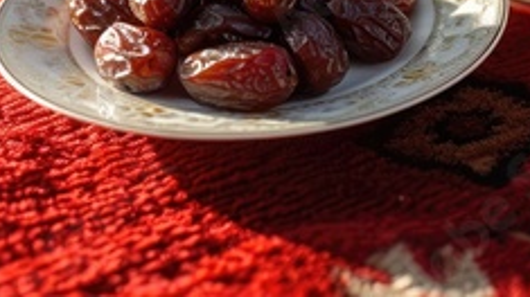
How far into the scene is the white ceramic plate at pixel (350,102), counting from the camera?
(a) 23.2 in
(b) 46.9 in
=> a
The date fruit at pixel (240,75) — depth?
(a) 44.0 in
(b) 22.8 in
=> b
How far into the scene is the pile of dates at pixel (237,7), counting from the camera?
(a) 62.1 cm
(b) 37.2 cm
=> a
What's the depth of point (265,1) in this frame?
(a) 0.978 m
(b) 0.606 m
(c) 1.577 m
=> b
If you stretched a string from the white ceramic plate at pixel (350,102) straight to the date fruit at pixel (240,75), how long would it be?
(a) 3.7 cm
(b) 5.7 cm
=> a
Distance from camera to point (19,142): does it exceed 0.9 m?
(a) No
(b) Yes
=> a
